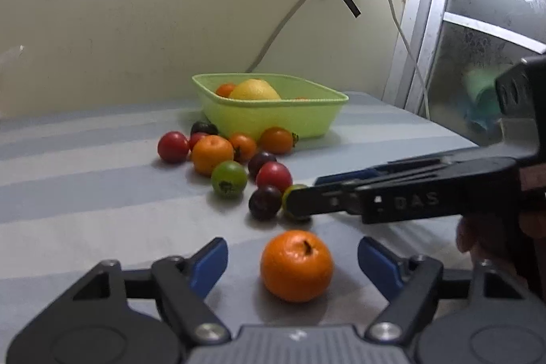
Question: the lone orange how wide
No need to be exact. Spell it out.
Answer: four centimetres

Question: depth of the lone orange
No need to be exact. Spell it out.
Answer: thirteen centimetres

